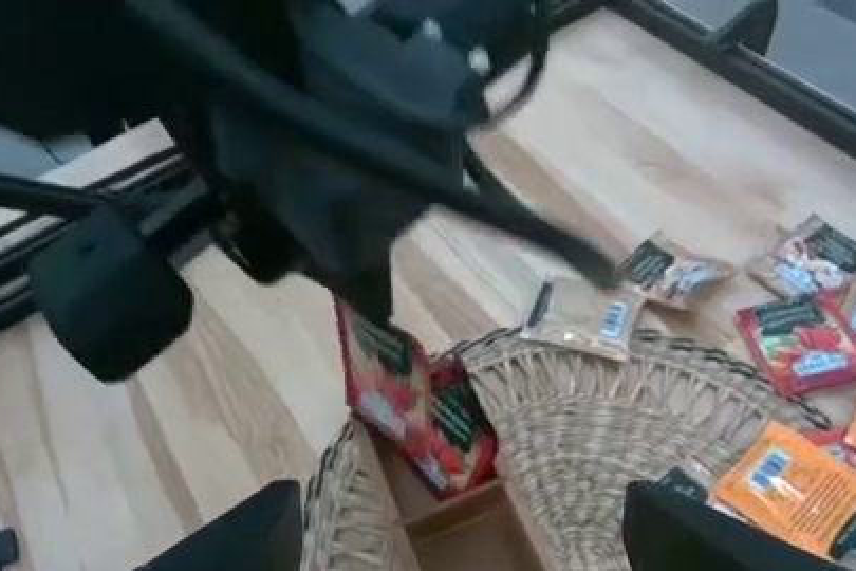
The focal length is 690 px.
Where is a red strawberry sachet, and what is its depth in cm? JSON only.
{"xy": [806, 347], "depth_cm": 46.3}
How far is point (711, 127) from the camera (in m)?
0.589
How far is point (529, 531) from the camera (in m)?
0.383
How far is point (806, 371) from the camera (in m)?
0.453
